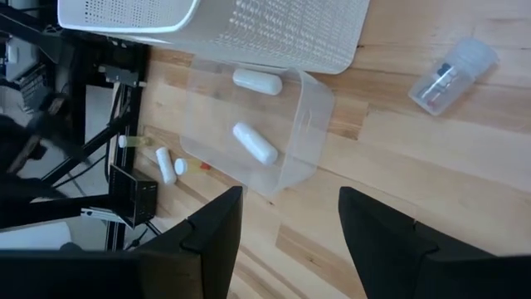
Input: Am I to the right of the white cylinder seen at <260, 149>, meaning I should slide left?
a) Yes
b) No
Output: a)
Input: Does the TCP fall short of the white cylinder seen at <260, 149> after 500 mm along its heading?
a) No
b) Yes
Output: a)
